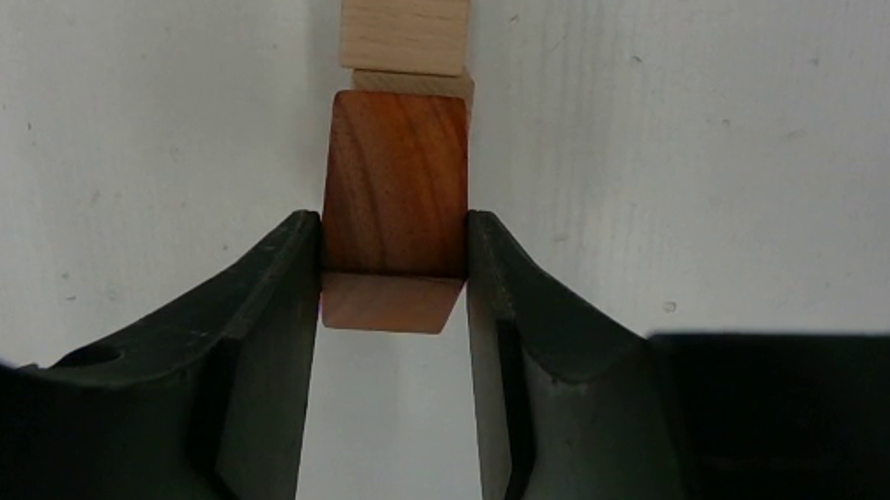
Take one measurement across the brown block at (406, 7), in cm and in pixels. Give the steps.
Real size: about 2.9 cm
Endpoints: (344, 2), (468, 12)
Size in the image = sqrt((468 - 344)^2 + (12 - 2)^2) = 124 px
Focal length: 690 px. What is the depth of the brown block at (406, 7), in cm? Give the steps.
Distance = focal length * real size / size in the image = 690 * 2.9 / 124 = 16.1 cm
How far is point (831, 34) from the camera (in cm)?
21.5
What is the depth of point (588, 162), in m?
0.223
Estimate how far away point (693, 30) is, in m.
0.213
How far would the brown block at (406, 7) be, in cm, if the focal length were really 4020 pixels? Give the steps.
Distance = focal length * real size / size in the image = 4020 * 2.9 / 124 = 94.0 cm
